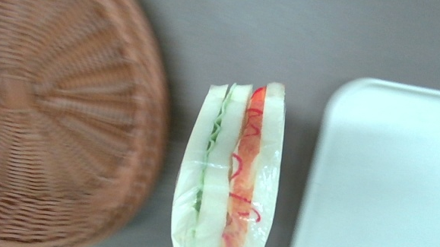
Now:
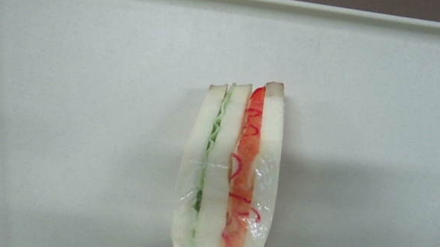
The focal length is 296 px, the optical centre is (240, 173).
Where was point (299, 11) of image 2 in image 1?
out of view
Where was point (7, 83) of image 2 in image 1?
[338, 156]
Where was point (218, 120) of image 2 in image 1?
moved
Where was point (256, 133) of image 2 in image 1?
moved
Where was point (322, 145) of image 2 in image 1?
out of view
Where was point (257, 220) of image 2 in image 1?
moved
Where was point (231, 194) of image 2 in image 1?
moved
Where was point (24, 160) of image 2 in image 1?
[332, 208]
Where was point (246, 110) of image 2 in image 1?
moved
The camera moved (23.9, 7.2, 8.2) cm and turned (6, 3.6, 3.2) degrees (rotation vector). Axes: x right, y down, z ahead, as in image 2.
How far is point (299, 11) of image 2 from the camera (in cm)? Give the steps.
Match in image 1: out of view, so can't triangulate
Estimated depth ≈ 19.4 cm
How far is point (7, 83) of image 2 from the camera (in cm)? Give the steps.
Match in image 1: (338, 156)
Lens distortion: small
With the camera's turn undone = (338, 156) rotated by (-6, -3.6, -3.2) degrees = (317, 182)
Parallax in x = 317 − 7 = 310 px
Pixels from centre = 317 − 240 = 77 px
Depth = (focal length × move right − pixels from centre × move ahead) / parallax = (296 × 23.9 − 77 × 8.2) / 310 = (7074.4 − 631.4) / 310 = 6443 / 310 = 20.8 cm
